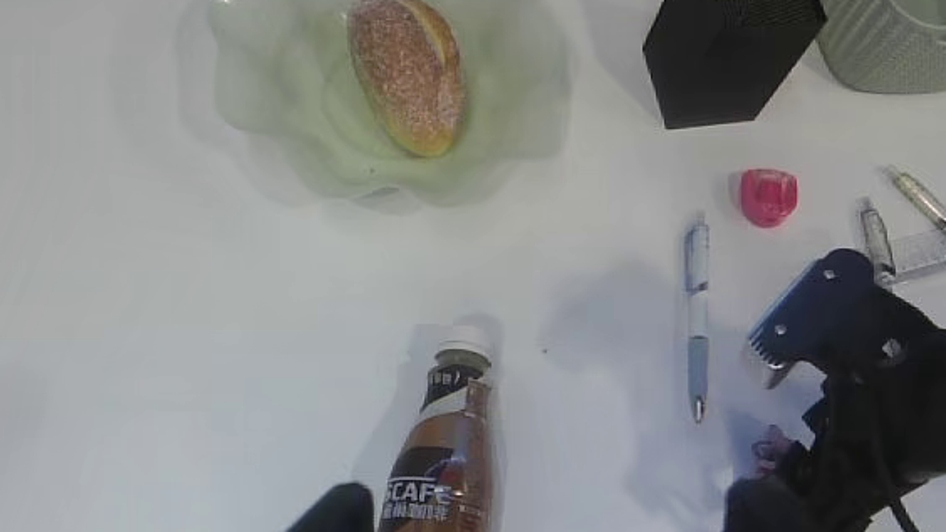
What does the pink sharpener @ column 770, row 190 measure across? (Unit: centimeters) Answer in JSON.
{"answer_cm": 3.8}
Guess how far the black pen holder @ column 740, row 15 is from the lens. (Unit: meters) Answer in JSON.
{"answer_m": 0.499}
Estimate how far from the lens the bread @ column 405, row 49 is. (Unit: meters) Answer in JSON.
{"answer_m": 0.500}
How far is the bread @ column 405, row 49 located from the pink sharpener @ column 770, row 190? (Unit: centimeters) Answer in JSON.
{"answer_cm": 26.2}
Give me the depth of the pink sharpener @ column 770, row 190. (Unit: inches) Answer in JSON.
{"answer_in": 22.5}
